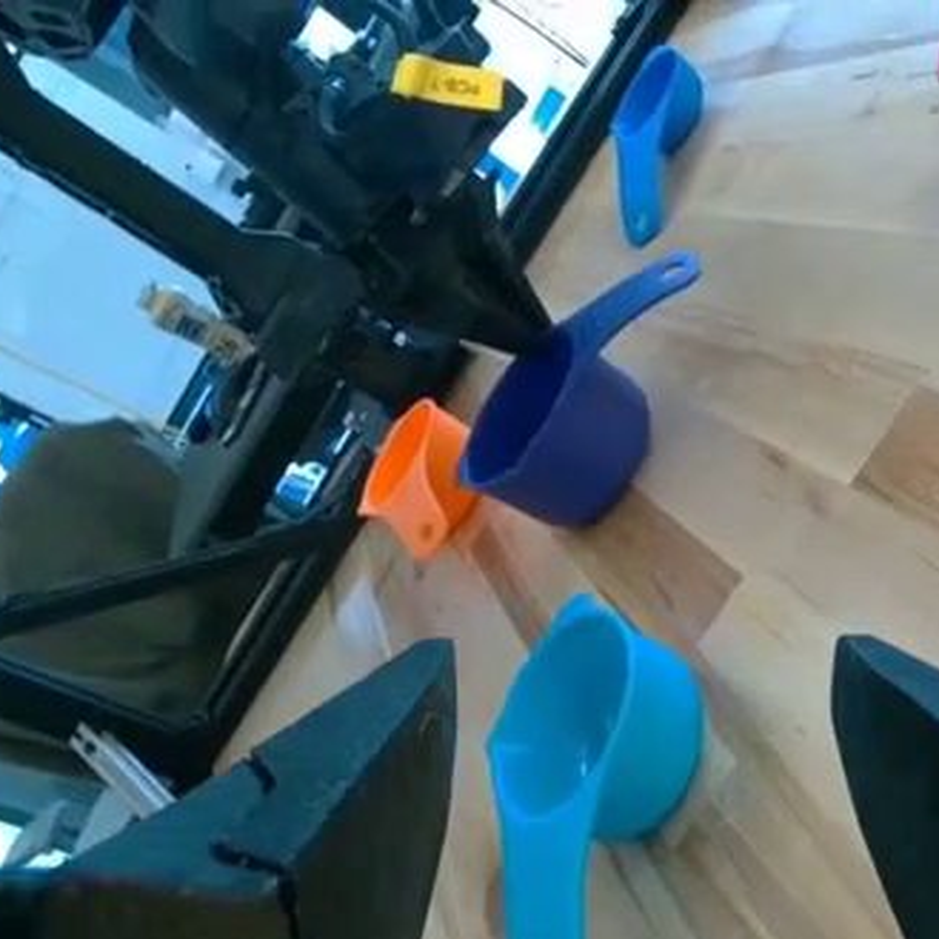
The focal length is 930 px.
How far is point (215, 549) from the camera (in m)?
0.725
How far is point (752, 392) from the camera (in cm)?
37.1
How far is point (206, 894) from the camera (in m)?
0.047
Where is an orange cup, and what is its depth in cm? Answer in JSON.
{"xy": [415, 495], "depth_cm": 51.8}
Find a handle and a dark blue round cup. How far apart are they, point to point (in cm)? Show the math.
Handle: at (669, 275), depth ≈ 38.8 cm
Dark blue round cup: at (560, 438), depth ≈ 38.9 cm
Difference across the image ≈ 8.2 cm
Depth difference = 38.9 − 38.8 = 0.1 cm
Distance = √(difference across the image² + depth difference²) = √(8.2² + 0.1²) = 8.2 cm
